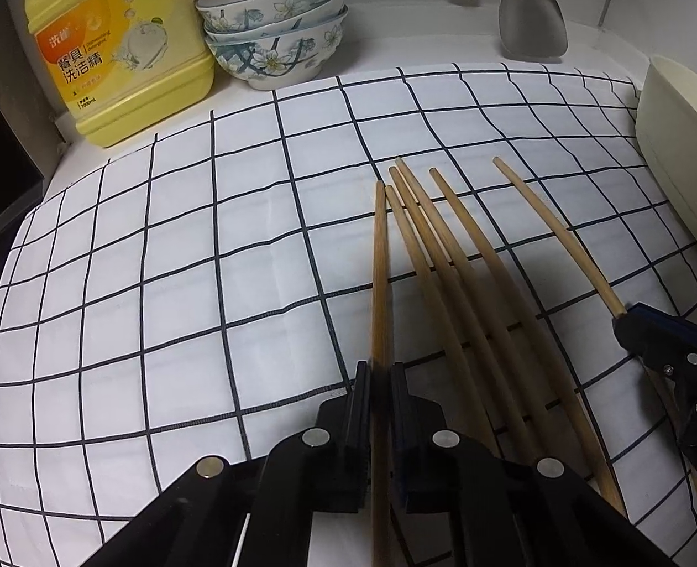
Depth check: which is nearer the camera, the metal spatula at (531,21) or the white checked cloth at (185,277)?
The white checked cloth
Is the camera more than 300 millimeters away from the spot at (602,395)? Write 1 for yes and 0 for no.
0
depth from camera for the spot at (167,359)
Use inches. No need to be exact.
5 inches
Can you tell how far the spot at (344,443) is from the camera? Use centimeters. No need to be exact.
8 centimeters
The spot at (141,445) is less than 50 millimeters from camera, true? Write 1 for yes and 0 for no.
0
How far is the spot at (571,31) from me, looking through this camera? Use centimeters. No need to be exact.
31 centimeters
